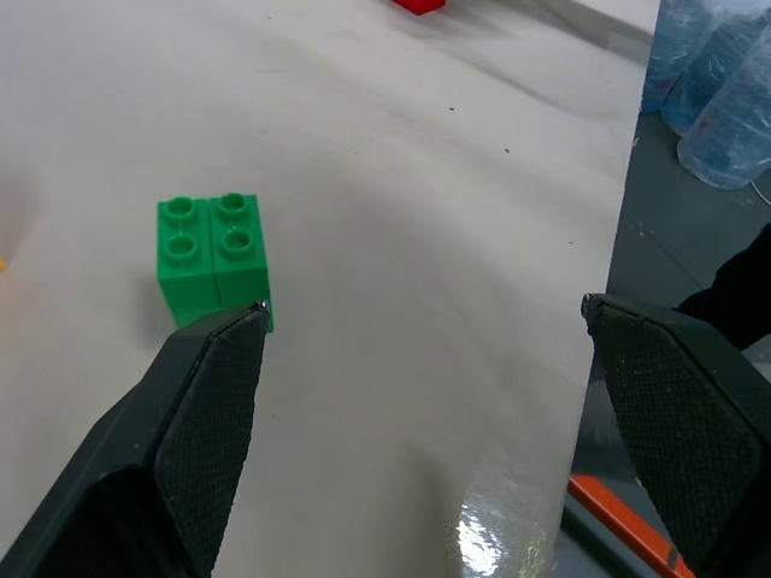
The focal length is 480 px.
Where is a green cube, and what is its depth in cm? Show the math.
Location: (212, 257)
Opposite edges: (156, 265), (264, 248)
Apparent size = sqrt((264 - 156)^2 + (265 - 248)^2) = 109 px
Physical size: about 3.0 cm
Depth = focal length * physical size / apparent size = 480 * 3.0 / 109 = 13.2 cm
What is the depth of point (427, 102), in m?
0.269
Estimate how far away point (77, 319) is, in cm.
15.7
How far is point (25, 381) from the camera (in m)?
0.142
